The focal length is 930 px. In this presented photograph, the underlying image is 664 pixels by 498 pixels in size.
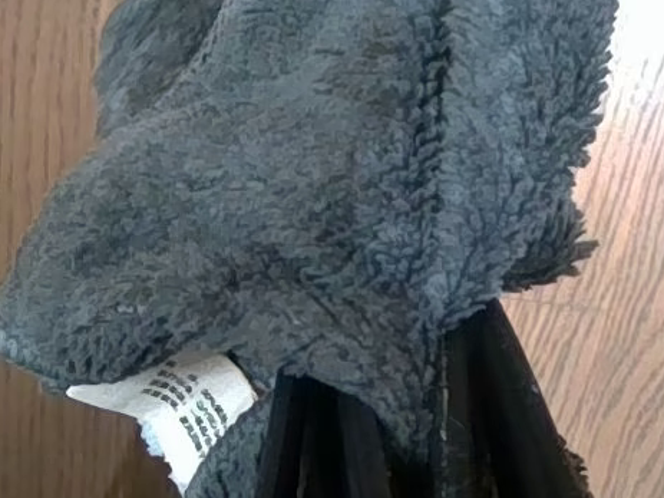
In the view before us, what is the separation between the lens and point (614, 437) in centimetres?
47.1

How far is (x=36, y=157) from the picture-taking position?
0.427m

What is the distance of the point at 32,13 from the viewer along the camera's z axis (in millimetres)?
406

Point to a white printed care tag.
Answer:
(179,406)

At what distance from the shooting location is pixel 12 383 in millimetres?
467

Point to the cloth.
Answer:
(344, 127)

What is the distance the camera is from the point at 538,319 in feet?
1.477

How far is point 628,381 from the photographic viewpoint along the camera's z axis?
1.508 feet

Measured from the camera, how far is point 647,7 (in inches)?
15.96
